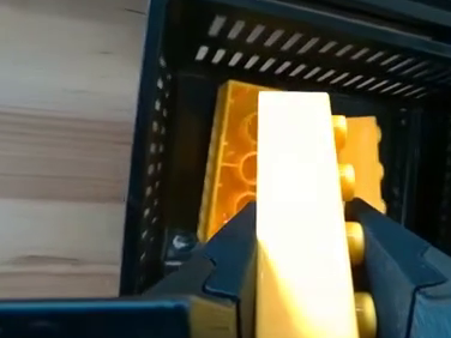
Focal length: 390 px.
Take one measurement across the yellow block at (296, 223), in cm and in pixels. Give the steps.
True size ≈ 1.9 cm
Endpoints: (257, 223), (344, 223)
Size in pixels = 344 − 257 = 87 px
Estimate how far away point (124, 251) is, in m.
0.107
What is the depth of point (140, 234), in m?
0.112
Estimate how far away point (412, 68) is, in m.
0.162
